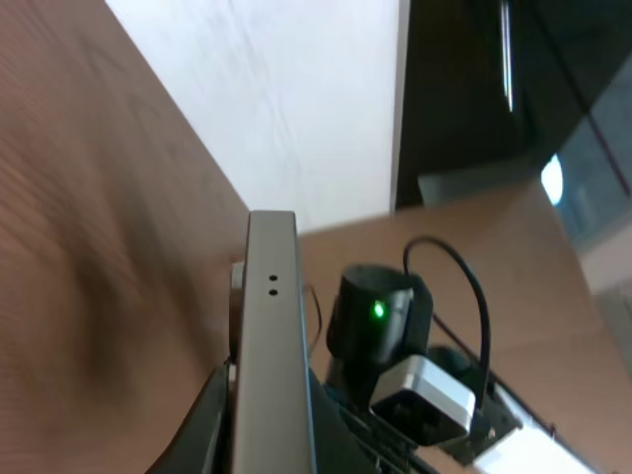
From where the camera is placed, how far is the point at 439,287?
112.2 cm

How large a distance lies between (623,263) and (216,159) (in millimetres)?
2393

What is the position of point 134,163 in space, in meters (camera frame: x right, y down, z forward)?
(-0.211, -0.085, 0.480)

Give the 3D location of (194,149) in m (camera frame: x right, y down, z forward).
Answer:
(-0.211, -0.151, 0.723)

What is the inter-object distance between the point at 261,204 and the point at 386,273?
0.739m

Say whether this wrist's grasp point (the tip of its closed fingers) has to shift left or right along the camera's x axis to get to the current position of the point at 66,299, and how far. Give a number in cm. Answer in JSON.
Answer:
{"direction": "left", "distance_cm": 18.3}

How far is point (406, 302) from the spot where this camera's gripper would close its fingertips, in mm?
232

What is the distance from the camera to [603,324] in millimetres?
1049

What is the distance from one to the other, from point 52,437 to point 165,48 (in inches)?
19.69

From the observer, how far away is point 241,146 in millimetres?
817

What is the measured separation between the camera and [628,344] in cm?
282.6

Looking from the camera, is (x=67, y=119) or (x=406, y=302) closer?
(x=406, y=302)

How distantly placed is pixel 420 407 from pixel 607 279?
2.963 meters

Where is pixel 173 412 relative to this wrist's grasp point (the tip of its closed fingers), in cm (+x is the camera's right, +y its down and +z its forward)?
(-14.5, 15.7, 35.5)

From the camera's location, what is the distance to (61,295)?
1.007 feet

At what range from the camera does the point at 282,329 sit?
8.8cm

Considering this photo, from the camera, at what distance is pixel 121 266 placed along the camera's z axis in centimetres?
40.3

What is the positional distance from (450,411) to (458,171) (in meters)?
0.946

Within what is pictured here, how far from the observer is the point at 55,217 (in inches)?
12.58

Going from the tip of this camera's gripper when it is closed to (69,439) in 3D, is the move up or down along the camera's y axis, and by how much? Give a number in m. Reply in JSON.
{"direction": "down", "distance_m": 0.109}

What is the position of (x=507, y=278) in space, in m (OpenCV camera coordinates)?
(0.473, 0.103, 1.109)

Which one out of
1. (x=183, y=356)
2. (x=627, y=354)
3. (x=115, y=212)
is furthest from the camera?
(x=627, y=354)

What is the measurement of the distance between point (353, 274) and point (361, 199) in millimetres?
807

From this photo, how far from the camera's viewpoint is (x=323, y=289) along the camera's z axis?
1162 mm

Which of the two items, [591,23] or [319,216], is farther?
[319,216]

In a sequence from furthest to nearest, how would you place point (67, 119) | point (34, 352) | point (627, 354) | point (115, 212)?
1. point (627, 354)
2. point (115, 212)
3. point (67, 119)
4. point (34, 352)

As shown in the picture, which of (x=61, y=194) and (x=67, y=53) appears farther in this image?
(x=67, y=53)
